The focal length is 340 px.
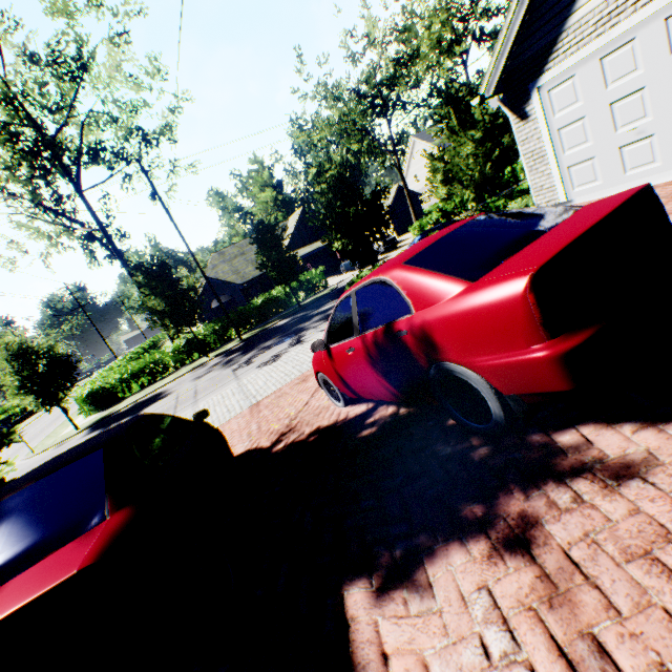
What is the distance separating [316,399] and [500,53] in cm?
915

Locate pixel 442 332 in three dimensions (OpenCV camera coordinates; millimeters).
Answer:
(780, -27, 2459)

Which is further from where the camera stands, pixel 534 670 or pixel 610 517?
pixel 610 517

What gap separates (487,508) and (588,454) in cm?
67

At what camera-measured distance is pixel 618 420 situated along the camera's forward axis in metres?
2.09

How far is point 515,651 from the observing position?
4.53 ft

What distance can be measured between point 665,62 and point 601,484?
8890 mm

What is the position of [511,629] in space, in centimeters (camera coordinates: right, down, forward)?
(76, 127, 145)

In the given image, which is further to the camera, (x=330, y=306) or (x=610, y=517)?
(x=330, y=306)

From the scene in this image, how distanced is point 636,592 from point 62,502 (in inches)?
121

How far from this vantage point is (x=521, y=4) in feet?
23.6

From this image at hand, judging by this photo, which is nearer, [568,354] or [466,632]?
[466,632]

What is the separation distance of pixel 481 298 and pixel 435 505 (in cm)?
144

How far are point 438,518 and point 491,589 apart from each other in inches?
22.6

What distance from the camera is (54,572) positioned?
1.64m

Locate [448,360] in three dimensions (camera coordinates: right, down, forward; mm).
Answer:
(844, 185, 2514)

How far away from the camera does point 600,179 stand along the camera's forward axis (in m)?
8.08

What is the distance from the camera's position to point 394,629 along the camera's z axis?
1.72 meters

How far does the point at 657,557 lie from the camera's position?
1.38 m

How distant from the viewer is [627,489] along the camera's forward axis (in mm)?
1683

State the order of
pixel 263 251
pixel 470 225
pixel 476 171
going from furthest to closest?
1. pixel 263 251
2. pixel 476 171
3. pixel 470 225

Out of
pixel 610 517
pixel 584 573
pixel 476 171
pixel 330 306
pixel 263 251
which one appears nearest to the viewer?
pixel 584 573

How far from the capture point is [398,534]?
2266mm
